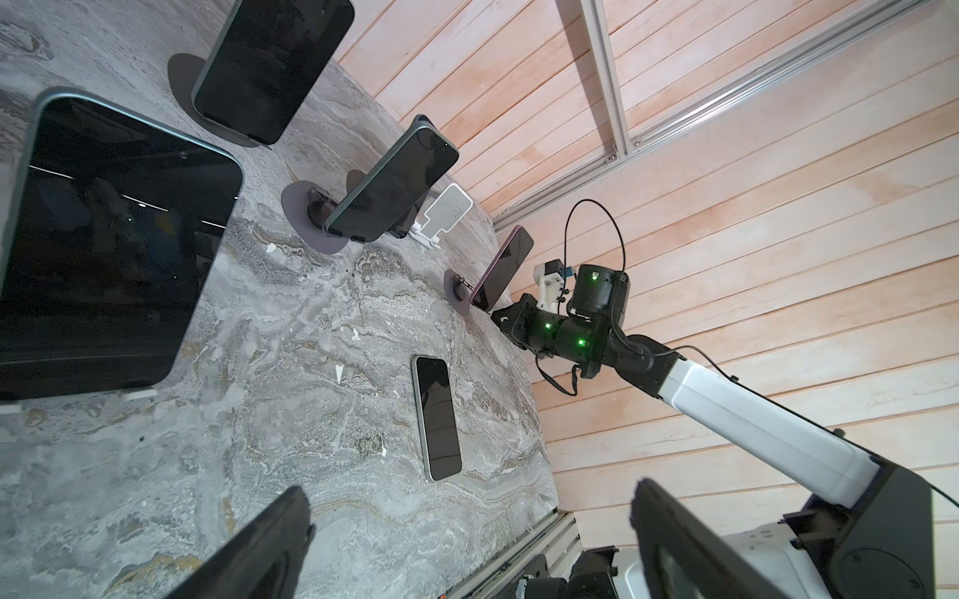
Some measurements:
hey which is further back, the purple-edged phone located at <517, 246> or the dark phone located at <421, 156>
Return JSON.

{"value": "purple-edged phone"}

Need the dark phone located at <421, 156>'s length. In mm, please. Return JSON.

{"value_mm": 145}

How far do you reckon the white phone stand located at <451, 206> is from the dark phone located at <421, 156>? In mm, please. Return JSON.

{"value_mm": 234}

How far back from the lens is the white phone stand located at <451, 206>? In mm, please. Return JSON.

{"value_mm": 553}

